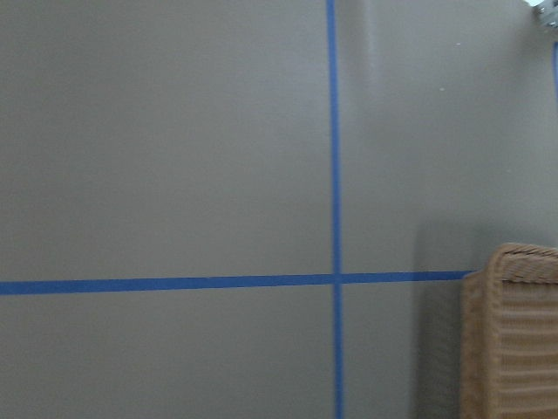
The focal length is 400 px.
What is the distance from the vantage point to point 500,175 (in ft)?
1.666

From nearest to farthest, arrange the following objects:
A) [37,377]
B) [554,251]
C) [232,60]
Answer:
[37,377], [232,60], [554,251]

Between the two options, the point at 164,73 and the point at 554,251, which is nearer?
the point at 164,73

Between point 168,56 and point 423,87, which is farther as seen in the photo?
point 423,87

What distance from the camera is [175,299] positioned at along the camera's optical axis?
13.75 inches

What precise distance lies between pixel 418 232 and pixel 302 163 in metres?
0.154

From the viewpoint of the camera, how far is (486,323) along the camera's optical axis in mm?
400

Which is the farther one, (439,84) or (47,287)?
(439,84)

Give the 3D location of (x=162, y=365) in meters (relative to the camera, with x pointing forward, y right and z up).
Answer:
(0.338, -0.097, -0.128)

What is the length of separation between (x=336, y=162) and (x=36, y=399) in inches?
13.17

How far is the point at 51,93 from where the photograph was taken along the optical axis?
1.119 ft

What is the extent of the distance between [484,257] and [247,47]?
35.8 cm

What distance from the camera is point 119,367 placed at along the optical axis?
12.84 inches

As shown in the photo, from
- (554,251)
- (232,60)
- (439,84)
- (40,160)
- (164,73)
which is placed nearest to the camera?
(40,160)

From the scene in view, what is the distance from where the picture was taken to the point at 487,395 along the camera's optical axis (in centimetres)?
38.5

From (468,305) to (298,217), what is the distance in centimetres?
20.8

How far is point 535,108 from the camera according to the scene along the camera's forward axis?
1.810 ft

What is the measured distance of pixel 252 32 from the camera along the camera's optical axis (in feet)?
1.367

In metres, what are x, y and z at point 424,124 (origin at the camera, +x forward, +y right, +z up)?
(0.478, 0.171, 0.102)

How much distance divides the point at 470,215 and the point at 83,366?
0.430 m

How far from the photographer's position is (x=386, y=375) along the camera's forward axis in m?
0.408

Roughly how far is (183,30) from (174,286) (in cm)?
24.3

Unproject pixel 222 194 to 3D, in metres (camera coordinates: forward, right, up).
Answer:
(0.378, -0.053, 0.016)
